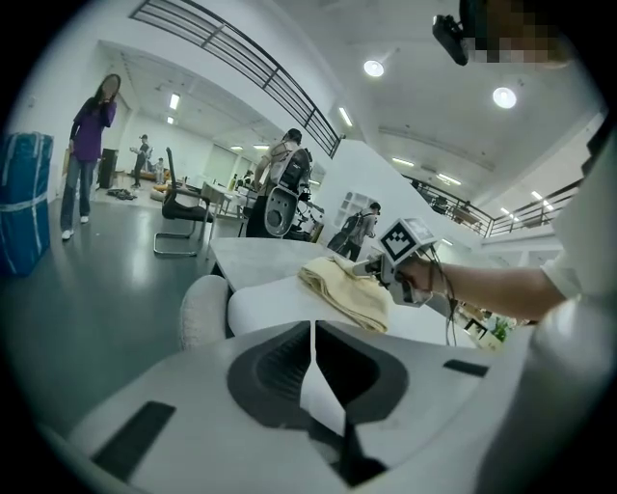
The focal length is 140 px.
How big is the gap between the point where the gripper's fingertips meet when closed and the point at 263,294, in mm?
156

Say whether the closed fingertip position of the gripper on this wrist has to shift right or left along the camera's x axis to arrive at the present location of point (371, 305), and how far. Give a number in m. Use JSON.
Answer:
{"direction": "right", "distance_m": 0.144}

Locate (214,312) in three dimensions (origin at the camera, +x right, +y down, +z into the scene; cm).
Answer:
(-12.1, 8.0, 15.6)

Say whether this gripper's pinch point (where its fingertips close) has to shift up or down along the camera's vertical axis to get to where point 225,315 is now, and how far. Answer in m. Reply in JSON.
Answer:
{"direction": "down", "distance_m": 0.044}

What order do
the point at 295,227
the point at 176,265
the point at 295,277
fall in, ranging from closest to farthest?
the point at 295,277 < the point at 176,265 < the point at 295,227

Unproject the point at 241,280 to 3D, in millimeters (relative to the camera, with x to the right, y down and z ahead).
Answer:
(-125, 58, 247)

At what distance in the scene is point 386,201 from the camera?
366.8cm

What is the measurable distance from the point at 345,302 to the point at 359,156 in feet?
16.72

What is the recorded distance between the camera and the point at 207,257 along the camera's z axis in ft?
4.82

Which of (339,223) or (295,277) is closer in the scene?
(295,277)

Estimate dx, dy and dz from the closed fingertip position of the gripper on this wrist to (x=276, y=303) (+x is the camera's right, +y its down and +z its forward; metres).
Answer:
(-0.065, 0.038, 0.121)

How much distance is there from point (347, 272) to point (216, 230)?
9.048 ft

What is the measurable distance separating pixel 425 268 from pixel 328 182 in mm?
4895

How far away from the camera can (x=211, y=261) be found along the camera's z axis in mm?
1437

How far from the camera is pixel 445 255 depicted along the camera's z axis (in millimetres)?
4501

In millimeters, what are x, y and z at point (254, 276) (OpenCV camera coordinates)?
(-111, 55, 275)

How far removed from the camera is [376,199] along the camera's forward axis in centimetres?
378.9

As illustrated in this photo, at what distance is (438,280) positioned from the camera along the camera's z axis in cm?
21.2

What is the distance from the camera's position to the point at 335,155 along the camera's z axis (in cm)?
452.6

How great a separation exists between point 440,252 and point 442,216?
156.7cm

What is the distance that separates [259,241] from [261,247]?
4.8 centimetres

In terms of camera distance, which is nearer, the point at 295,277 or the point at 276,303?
the point at 276,303

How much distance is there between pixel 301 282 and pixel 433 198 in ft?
21.30

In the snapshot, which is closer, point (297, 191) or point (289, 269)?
point (289, 269)

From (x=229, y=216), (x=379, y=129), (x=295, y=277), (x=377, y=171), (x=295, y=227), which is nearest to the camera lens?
(x=295, y=277)

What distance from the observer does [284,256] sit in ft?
1.47

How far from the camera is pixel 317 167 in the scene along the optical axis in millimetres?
4694
